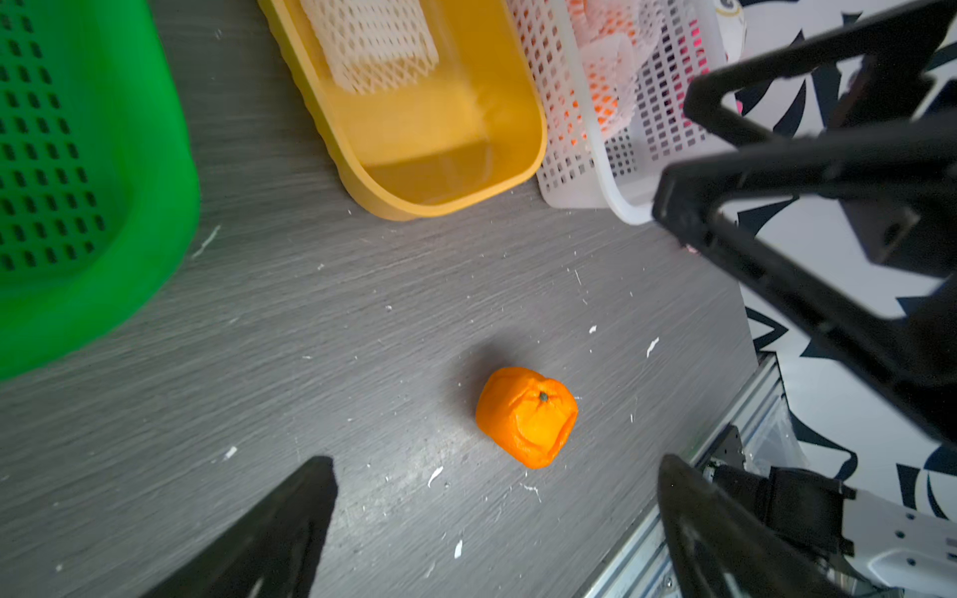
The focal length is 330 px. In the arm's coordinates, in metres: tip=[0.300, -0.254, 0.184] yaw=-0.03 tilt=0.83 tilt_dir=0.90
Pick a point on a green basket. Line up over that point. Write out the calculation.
Green basket: pixel (97, 171)
Where the gripper would land: (358, 401)
Offset right in the picture ≈ -0.137 m
Offset up in the picture ≈ 0.119 m
Picture right, in the arm's axes = (cos(yaw), sin(yaw)) = (cos(-0.03), sin(-0.03)) = (1.000, -0.030)
Picture up, in the arm's axes = (-sin(yaw), cos(yaw)) = (0.030, 1.000)
Move = offset right * picture right + offset up * picture up = -0.137 * (1.000, -0.030) + 0.119 * (0.030, 1.000) = (-0.133, 0.123) m
Goal = tip + move = (0.300, -0.254) + (-0.133, 0.123) = (0.167, -0.131) m
Length of the move = sqrt((-0.133)^2 + 0.123^2) = 0.181 m
Lined up to begin with (within 0.02 m)? 0.181 >= 0.02, so no
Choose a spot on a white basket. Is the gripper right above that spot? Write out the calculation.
White basket: pixel (586, 177)
Where the gripper would land: (358, 401)
Offset right in the picture ≈ 0.148 m
Offset up in the picture ≈ 0.160 m
Picture right, in the arm's axes = (cos(yaw), sin(yaw)) = (cos(-0.03), sin(-0.03)) = (1.000, -0.030)
Picture up, in the arm's axes = (-sin(yaw), cos(yaw)) = (0.030, 1.000)
Move = offset right * picture right + offset up * picture up = 0.148 * (1.000, -0.030) + 0.160 * (0.030, 1.000) = (0.153, 0.156) m
Goal = tip + move = (0.300, -0.254) + (0.153, 0.156) = (0.453, -0.098) m
Length of the move = sqrt(0.153^2 + 0.156^2) = 0.219 m
Lined up (within 0.02 m)? 0.219 >= 0.02, so no
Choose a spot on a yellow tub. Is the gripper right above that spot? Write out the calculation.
Yellow tub: pixel (430, 146)
Where the gripper would land: (358, 401)
Offset right in the picture ≈ 0.043 m
Offset up in the picture ≈ 0.187 m
Picture right, in the arm's axes = (cos(yaw), sin(yaw)) = (cos(-0.03), sin(-0.03)) = (1.000, -0.030)
Picture up, in the arm's axes = (-sin(yaw), cos(yaw)) = (0.030, 1.000)
Move = offset right * picture right + offset up * picture up = 0.043 * (1.000, -0.030) + 0.187 * (0.030, 1.000) = (0.049, 0.186) m
Goal = tip + move = (0.300, -0.254) + (0.049, 0.186) = (0.349, -0.068) m
Length of the move = sqrt(0.049^2 + 0.186^2) = 0.192 m
Lined up (within 0.02 m)? 0.192 >= 0.02, so no
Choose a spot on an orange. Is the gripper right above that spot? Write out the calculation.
Orange: pixel (526, 414)
Where the gripper would land: (358, 401)
Offset right in the picture ≈ 0.105 m
Offset up in the picture ≈ -0.010 m
Picture right, in the arm's axes = (cos(yaw), sin(yaw)) = (cos(-0.03), sin(-0.03)) = (1.000, -0.030)
Picture up, in the arm's axes = (-sin(yaw), cos(yaw)) = (0.030, 1.000)
Move = offset right * picture right + offset up * picture up = 0.105 * (1.000, -0.030) + (-0.010) * (0.030, 1.000) = (0.105, -0.013) m
Goal = tip + move = (0.300, -0.254) + (0.105, -0.013) = (0.405, -0.267) m
Length of the move = sqrt(0.105^2 + (-0.013)^2) = 0.106 m
Lined up (within 0.02 m)? 0.106 >= 0.02, so no
